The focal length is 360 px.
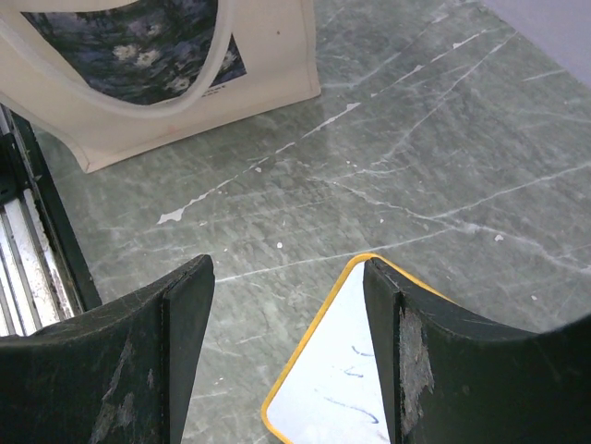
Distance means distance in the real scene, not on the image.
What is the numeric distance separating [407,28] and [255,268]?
44.2 cm

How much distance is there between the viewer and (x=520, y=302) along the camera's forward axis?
1.341ft

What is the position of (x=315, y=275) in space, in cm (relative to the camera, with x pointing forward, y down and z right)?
(43.8, 6.7, 1.6)

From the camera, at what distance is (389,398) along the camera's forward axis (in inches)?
4.14

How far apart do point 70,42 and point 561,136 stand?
0.578m

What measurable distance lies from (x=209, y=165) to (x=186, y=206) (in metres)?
0.067

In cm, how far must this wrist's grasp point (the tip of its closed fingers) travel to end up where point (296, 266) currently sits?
29.7

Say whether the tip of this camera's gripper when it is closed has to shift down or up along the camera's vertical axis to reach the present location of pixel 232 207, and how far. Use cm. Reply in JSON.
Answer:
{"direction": "up", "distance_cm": 3.2}

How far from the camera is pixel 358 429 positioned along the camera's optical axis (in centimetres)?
32.0

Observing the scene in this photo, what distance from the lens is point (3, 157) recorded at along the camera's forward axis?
52.8 centimetres

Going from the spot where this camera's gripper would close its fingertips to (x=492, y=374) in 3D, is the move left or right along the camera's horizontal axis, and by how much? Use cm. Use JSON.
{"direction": "right", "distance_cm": 3.0}

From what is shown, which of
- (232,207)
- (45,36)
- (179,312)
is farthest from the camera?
(232,207)

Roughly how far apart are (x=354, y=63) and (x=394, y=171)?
0.633 ft

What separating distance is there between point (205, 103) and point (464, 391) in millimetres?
493

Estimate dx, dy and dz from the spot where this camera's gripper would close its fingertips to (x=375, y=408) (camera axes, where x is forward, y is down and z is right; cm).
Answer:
(16.2, 14.6, 6.6)

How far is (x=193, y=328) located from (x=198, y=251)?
35.1 cm

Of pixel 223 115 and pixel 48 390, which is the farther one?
pixel 223 115

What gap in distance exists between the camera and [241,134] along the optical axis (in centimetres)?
51.9

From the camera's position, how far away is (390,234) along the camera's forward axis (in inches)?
17.70

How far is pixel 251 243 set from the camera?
18.05 inches

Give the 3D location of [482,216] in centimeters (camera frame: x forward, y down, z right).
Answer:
(44.9, -0.3, 22.4)

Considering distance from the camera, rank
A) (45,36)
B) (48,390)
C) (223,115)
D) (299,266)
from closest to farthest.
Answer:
(48,390)
(45,36)
(299,266)
(223,115)

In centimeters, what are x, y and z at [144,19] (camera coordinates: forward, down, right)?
(31.7, -17.6, -14.0)

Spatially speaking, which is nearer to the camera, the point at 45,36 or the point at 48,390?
the point at 48,390

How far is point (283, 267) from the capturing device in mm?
444

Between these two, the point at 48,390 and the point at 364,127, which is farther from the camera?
the point at 364,127

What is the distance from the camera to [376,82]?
53.4cm
